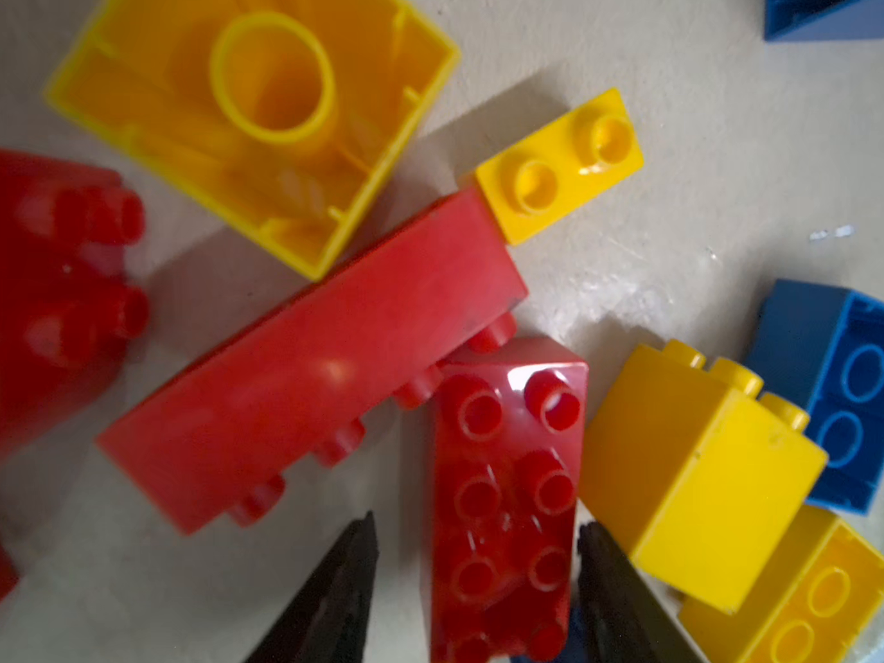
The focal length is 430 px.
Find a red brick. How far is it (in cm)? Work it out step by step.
Location: (504, 496)
Endpoints: (433, 504), (575, 505)
Span in pixels = √((575 - 433)² + (505 - 504)²) = 142 px
True span ≈ 2.9 cm
Distance = focal length × true span / span in pixels = 430 × 2.9 / 142 = 8.8 cm
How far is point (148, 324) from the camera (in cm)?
8.7
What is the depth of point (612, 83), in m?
0.100
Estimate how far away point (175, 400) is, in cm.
6.3
